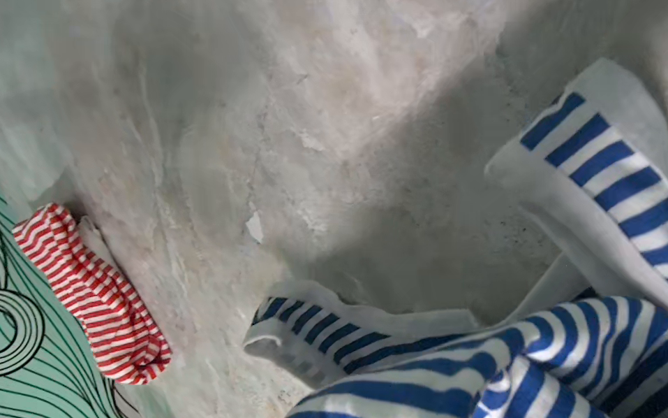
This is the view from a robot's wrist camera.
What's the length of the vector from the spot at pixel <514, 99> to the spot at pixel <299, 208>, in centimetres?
13.4cm
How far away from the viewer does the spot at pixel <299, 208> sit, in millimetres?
248mm
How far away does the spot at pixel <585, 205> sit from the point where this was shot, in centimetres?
11.0cm
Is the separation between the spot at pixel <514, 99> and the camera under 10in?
yes
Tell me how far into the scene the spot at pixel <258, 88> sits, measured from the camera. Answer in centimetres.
23.3cm
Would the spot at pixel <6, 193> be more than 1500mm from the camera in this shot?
no
